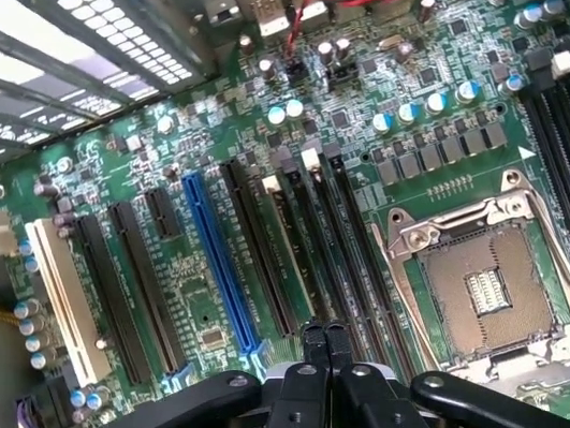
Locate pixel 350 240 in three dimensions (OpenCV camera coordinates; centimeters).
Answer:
(3.1, 1.3, 20.2)

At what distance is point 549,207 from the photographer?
19.4cm

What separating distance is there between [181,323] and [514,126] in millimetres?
189

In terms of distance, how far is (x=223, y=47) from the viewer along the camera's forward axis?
21.1 centimetres

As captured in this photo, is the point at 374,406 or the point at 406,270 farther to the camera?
the point at 406,270

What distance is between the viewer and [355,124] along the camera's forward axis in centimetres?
20.4

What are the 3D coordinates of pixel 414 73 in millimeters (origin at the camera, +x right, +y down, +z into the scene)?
(62, -67, 201)

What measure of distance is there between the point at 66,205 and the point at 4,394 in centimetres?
9.7

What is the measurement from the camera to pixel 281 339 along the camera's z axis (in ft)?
0.692

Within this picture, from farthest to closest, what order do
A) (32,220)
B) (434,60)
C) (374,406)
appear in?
(32,220) > (434,60) > (374,406)

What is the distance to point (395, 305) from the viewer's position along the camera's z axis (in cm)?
20.2

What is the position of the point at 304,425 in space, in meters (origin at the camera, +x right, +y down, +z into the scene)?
(0.004, 0.041, 0.082)

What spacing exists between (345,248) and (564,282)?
103 mm

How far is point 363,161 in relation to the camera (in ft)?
0.670

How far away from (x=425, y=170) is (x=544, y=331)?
94 millimetres

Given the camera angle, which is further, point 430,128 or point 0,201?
point 0,201

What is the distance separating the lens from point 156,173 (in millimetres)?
217

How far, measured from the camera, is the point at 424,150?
19.5 cm

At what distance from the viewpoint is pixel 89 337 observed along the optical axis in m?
0.212

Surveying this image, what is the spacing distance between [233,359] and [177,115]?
5.02 inches

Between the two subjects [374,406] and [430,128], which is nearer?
[374,406]

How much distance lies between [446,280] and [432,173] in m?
0.051

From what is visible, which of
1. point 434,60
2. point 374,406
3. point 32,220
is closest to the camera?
point 374,406
